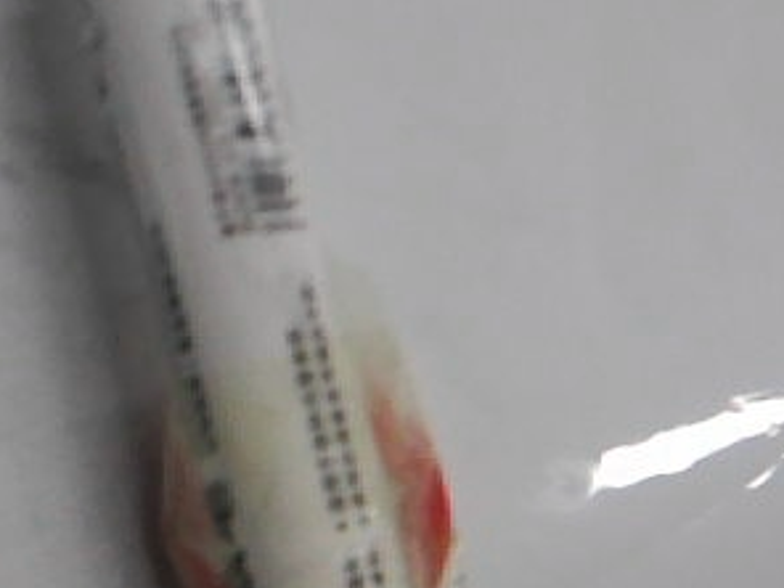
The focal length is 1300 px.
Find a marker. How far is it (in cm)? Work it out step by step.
Location: (284, 467)
Opposite edges: (214, 534), (392, 492)
Size in the image = sqrt((392 - 214)**2 + (534 - 492)**2) = 183 px
Actual size ~ 1.5 cm
Depth = focal length * actual size / size in the image = 1300 * 1.5 / 183 = 10.7 cm
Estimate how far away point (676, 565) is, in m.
0.164
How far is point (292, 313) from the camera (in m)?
0.108
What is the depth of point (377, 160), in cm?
14.5
